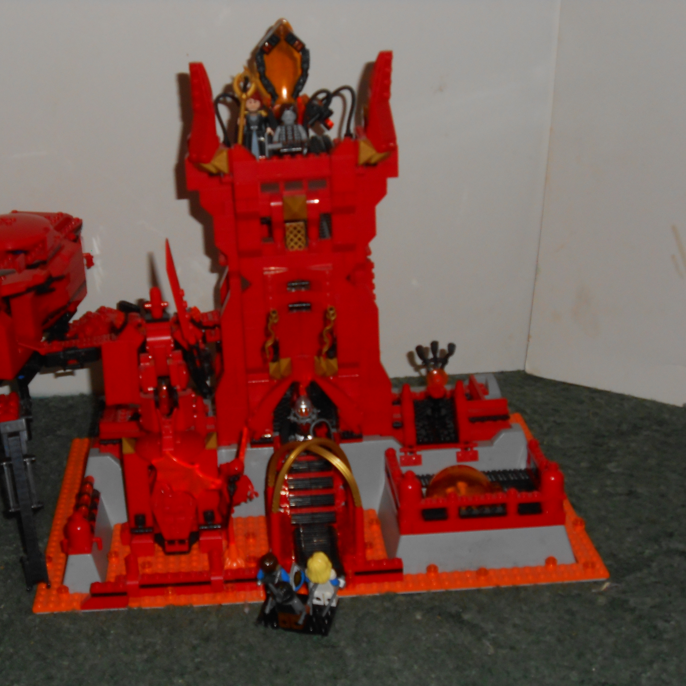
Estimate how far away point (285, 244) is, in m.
1.030
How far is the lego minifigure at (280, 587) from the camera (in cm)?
95.9
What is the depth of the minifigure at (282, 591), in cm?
95.9
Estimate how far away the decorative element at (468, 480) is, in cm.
103.6
